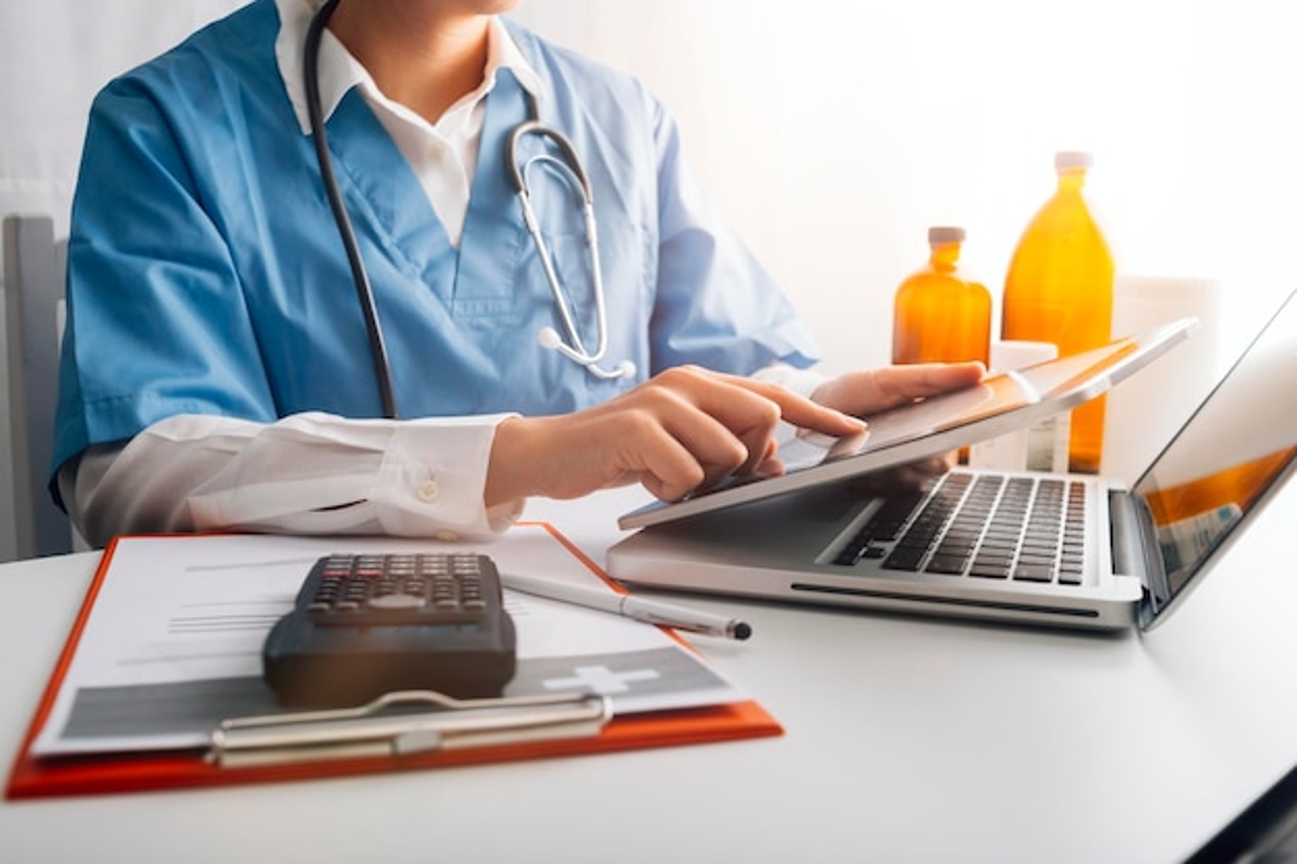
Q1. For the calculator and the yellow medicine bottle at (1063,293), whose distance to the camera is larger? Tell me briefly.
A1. The yellow medicine bottle, it's more distant.

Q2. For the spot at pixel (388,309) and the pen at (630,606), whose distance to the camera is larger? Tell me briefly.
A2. The spot at pixel (388,309), it's more distant.

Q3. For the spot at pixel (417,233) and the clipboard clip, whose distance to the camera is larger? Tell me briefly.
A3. The spot at pixel (417,233), it's more distant.

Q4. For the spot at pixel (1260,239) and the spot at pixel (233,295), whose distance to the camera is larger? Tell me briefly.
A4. The spot at pixel (1260,239), it's more distant.

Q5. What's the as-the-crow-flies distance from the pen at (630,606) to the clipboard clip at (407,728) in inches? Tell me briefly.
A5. Looks like 5.5 inches.

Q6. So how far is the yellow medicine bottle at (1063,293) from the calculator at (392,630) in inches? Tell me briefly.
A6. Around 25.7 inches.

